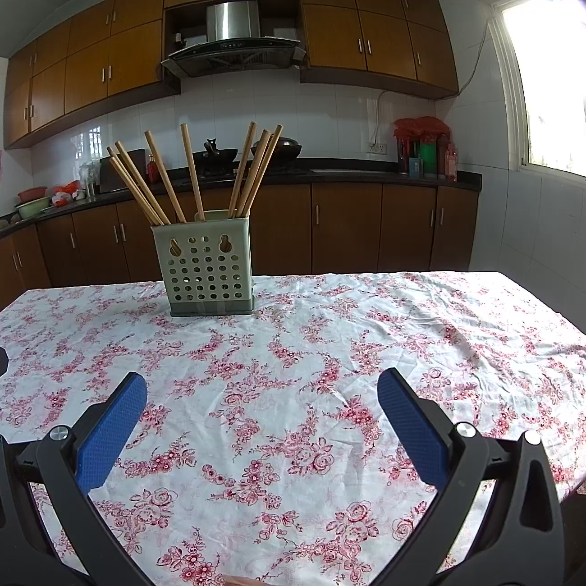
**Is the pale perforated holder at pixel column 204, row 259 small enough across to fit a 0.07 m opening? (yes/no)**
no

**Of the pale perforated holder at pixel column 204, row 259 and the chopstick at pixel column 239, row 180, which one is farther from the camera? Tell me briefly.**
Probably the pale perforated holder.

